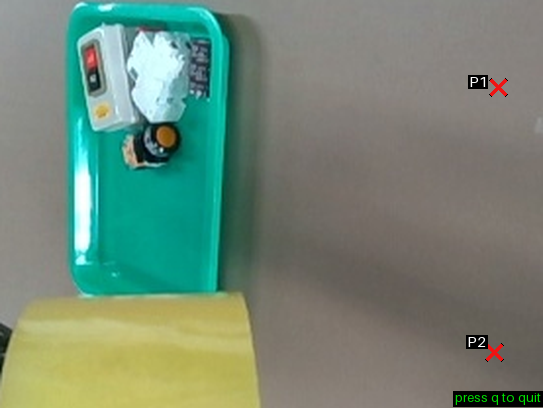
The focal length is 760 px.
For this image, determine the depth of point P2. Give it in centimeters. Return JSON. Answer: {"result_cm": 55.7}
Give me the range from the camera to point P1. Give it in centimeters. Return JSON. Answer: {"result_cm": 53.7}
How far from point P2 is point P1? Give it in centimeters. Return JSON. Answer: {"result_cm": 18.8}
